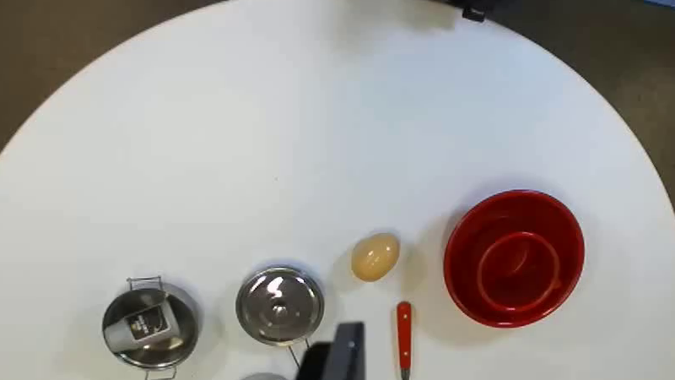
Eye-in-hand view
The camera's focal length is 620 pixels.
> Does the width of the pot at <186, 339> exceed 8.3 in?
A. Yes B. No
B. No
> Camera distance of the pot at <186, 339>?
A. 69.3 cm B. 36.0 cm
A. 69.3 cm
